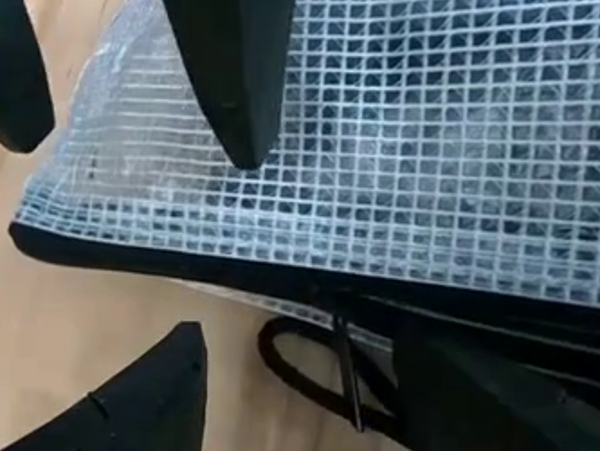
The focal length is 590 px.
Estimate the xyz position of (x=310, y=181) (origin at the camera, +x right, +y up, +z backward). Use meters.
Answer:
(0.002, 0.009, -0.122)

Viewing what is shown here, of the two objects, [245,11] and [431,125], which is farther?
[431,125]

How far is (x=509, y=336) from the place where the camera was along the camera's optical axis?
0.335ft

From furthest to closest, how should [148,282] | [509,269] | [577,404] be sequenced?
[148,282]
[509,269]
[577,404]

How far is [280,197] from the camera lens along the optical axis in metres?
0.123

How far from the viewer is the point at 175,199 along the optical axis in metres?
0.132

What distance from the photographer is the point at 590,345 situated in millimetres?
97

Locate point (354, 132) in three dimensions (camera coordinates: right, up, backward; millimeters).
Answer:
(11, 19, -121)

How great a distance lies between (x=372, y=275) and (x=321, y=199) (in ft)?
0.063

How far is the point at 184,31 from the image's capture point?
8.9 centimetres

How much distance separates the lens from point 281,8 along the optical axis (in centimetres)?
8.6

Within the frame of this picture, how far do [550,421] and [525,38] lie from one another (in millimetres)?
74

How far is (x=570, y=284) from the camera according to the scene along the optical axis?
3.93 inches

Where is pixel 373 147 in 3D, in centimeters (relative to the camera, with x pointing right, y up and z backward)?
(1.5, 1.6, -11.9)

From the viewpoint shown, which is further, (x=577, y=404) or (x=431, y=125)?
(x=431, y=125)

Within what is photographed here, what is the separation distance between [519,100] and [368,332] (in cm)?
5.1

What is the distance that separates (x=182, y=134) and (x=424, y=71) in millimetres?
55

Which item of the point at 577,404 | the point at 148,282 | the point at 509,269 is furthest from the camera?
the point at 148,282

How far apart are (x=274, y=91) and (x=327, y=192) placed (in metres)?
0.028

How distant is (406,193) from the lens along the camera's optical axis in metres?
0.114

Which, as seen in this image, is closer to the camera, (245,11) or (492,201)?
(245,11)

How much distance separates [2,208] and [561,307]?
0.139m

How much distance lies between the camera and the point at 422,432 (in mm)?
97
